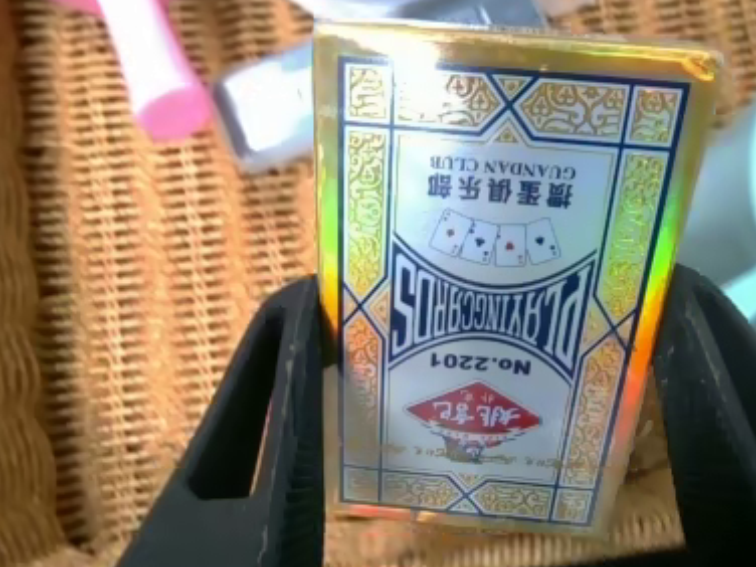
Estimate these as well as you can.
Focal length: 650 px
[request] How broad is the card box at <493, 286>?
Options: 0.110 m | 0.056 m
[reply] 0.056 m
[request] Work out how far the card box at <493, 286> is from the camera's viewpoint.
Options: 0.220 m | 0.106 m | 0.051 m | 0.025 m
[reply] 0.106 m
